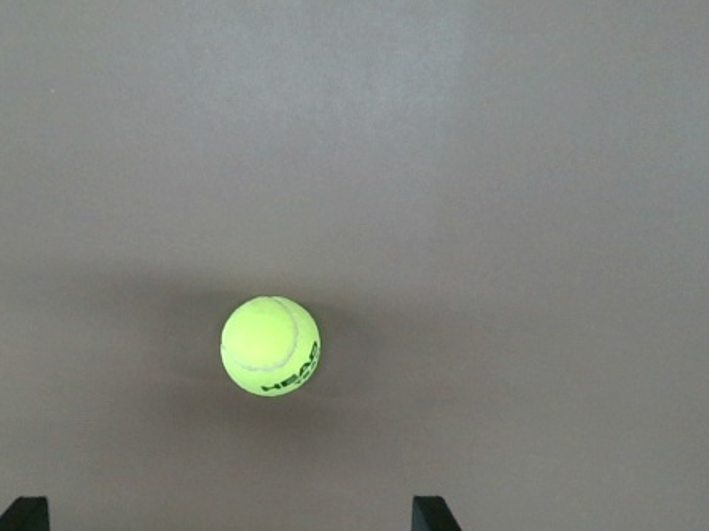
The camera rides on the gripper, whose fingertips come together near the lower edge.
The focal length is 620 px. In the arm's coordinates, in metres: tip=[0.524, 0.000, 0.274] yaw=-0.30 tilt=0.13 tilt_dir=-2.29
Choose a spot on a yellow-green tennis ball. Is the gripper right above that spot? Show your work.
Yellow-green tennis ball: at (272, 335)
Spot straight below the gripper: (276, 283)
Gap right in the picture ≈ -0.001 m
Gap up in the picture ≈ -0.023 m
Picture right, in the arm's axes = (cos(yaw), sin(yaw)) = (cos(-0.30), sin(-0.30)) = (0.955, -0.296)
Picture up, in the arm's axes = (-sin(yaw), cos(yaw)) = (0.296, 0.955)
Move = gap right · picture right + gap up · picture up = -0.001 · (0.955, -0.296) + (-0.023) · (0.296, 0.955) = (-0.008, -0.022) m
New position = tip + move = (0.524, 0.000) + (-0.008, -0.022) = (0.516, -0.022) m
Distance to move = √((-0.008)² + (-0.022)²) = 0.023 m
Lined up (within 0.02 m)? 0.023 ≥ 0.02, so no
